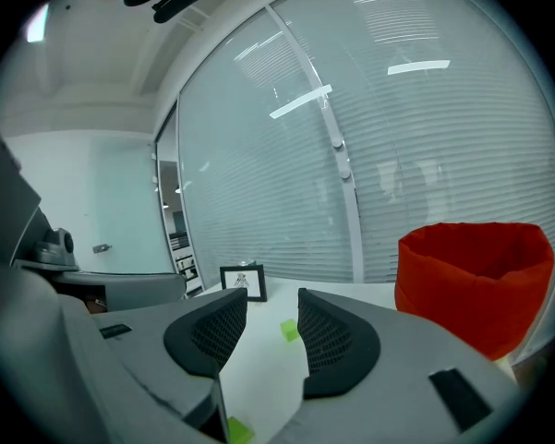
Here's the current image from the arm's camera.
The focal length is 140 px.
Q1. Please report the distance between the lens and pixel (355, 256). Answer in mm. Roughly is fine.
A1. Pixel (355, 256) is at a depth of 380 mm.

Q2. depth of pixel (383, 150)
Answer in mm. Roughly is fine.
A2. The image puts pixel (383, 150) at a depth of 306 mm.

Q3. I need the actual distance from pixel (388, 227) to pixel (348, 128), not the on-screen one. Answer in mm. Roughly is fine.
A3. The vector from pixel (388, 227) to pixel (348, 128) has a length of 308 mm.

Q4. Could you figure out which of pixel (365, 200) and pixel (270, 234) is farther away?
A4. Comparing how far pixel (365, 200) and pixel (270, 234) are from the camera, the farther is pixel (270, 234).

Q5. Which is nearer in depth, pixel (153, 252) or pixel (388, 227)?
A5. Of pixel (153, 252) and pixel (388, 227), nearest the camera position is pixel (388, 227).

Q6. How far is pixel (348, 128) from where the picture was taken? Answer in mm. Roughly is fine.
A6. The distance from the camera to pixel (348, 128) is 342 mm.

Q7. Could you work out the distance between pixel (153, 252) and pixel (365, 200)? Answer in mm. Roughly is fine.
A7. Pixel (153, 252) and pixel (365, 200) sit about 2029 mm from each other.

